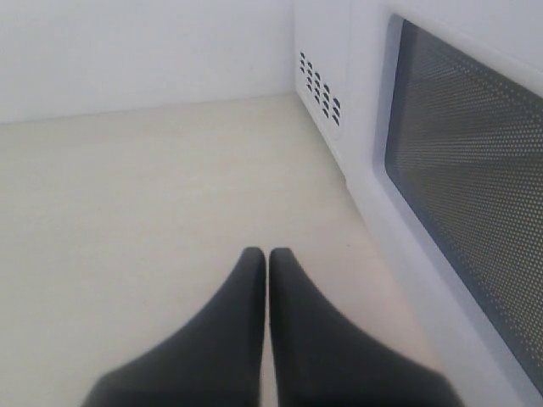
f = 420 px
[INFO] pixel x=299, y=30 observed depth: 58cm
[INFO] est. distance pixel x=251, y=280 to pixel x=299, y=30: 54cm
[INFO] pixel x=21, y=229 camera depth: 43cm
[INFO] point-to-point distance pixel x=21, y=229–pixel x=37, y=19: 29cm
[INFO] dist pixel x=109, y=292 to pixel x=222, y=192: 16cm
[INFO] range to pixel x=251, y=280: 9cm
[INFO] pixel x=130, y=157 depth estimate: 54cm
